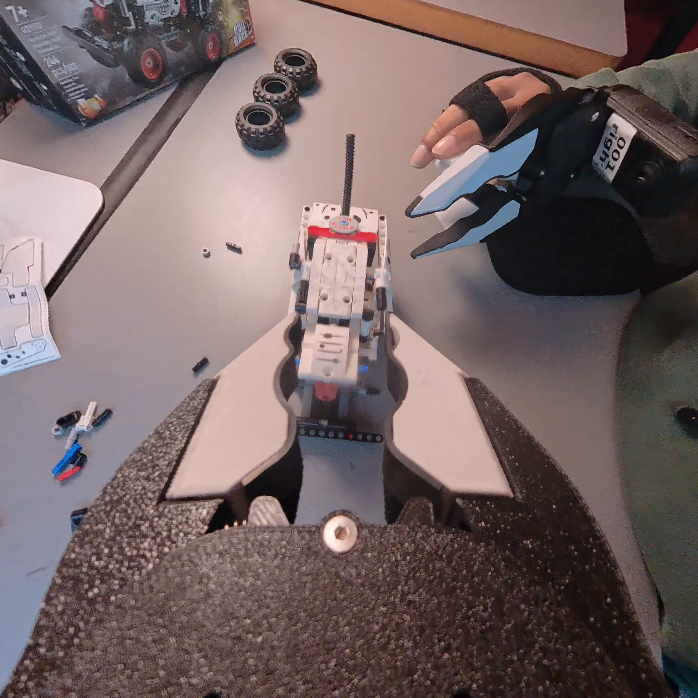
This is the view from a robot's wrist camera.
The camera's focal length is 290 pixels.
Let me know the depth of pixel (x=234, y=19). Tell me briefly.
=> The depth at pixel (x=234, y=19) is 15 in.
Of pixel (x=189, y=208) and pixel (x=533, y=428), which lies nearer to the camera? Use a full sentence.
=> Comparing pixel (x=189, y=208) with pixel (x=533, y=428), the nearer to the camera is pixel (x=533, y=428).
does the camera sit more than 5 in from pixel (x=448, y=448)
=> No.
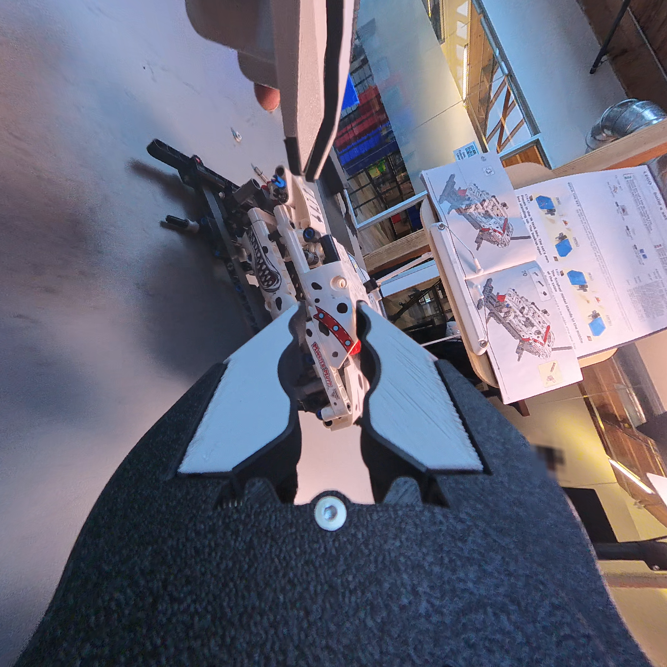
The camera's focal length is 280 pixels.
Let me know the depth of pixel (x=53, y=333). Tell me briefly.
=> The depth at pixel (x=53, y=333) is 4 in.
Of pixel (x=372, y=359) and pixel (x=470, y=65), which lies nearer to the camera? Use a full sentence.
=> Comparing pixel (x=372, y=359) with pixel (x=470, y=65), the nearer to the camera is pixel (x=372, y=359).
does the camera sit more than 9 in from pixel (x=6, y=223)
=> No.
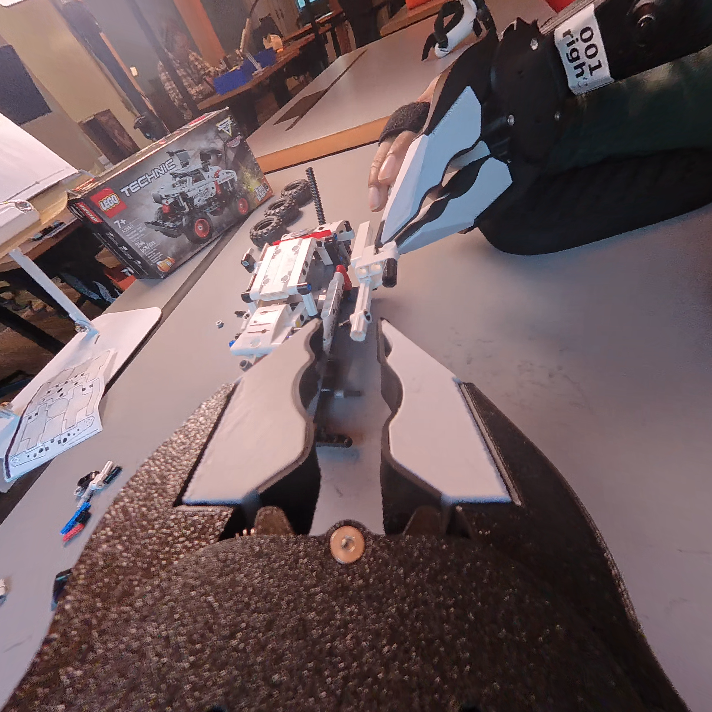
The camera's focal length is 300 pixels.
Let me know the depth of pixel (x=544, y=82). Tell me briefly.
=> The depth at pixel (x=544, y=82) is 7 in.
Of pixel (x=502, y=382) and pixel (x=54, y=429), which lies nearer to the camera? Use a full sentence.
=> Comparing pixel (x=502, y=382) with pixel (x=54, y=429), the nearer to the camera is pixel (x=502, y=382).
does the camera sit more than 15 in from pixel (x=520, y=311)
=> No.
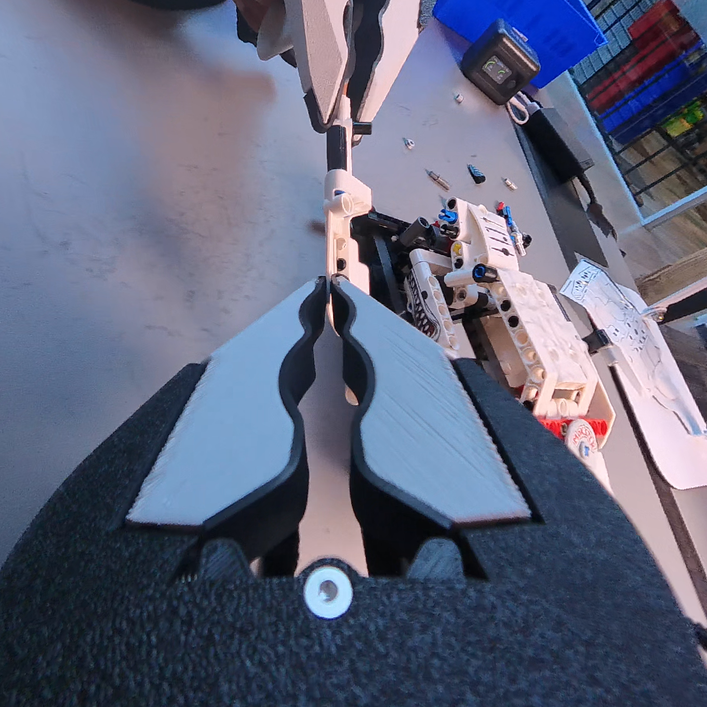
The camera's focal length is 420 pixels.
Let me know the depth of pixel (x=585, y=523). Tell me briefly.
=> The depth at pixel (x=585, y=523) is 3 in.
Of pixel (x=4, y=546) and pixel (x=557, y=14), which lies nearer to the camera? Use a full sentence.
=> Comparing pixel (x=4, y=546) with pixel (x=557, y=14), the nearer to the camera is pixel (x=4, y=546).
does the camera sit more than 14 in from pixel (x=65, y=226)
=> No.
